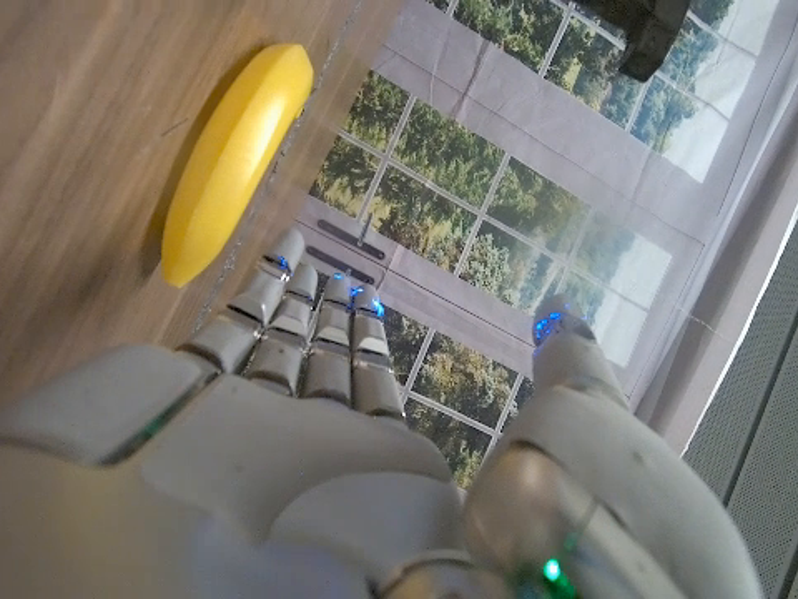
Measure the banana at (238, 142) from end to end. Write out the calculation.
Real size ≈ 14.4 cm
Opposite edges: (163, 277), (293, 45)
Size in the image = √((293 - 163)² + (277 - 45)²) = 266 px
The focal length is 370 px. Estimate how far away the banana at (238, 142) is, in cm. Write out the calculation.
Depth = focal length · real size / size in the image = 370 · 14.4 / 266 = 20.0 cm
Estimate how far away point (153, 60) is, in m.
0.14
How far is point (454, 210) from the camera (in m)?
0.67
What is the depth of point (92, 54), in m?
0.11
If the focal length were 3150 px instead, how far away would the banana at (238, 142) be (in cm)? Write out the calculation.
Depth = focal length · real size / size in the image = 3150 · 14.4 / 266 = 170.5 cm
